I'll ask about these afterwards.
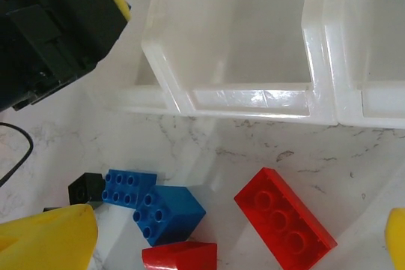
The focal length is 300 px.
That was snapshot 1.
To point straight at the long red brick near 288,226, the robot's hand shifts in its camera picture down.
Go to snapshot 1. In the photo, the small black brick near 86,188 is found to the left of the gripper.
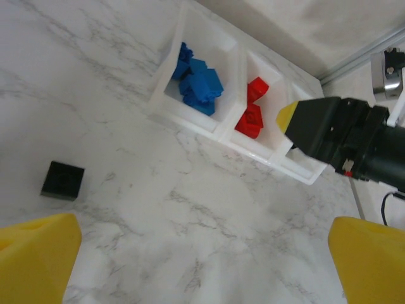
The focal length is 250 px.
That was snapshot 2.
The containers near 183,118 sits 26.6 cm from the gripper's fingertips.
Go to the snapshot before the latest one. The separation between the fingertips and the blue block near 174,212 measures 13.3 cm.
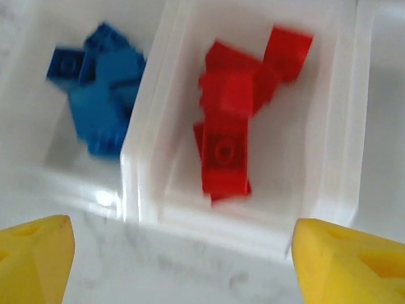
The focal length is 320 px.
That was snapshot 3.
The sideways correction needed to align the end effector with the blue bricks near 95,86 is 6.6 cm left.
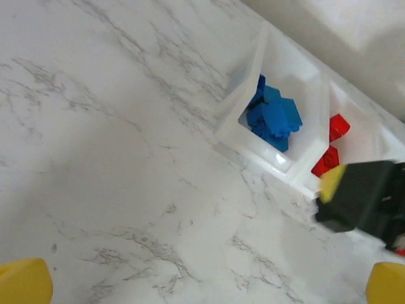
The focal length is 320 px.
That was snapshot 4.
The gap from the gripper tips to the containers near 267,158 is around 30.5 cm.
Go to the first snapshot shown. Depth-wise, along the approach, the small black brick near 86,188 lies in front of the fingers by 16.1 cm.
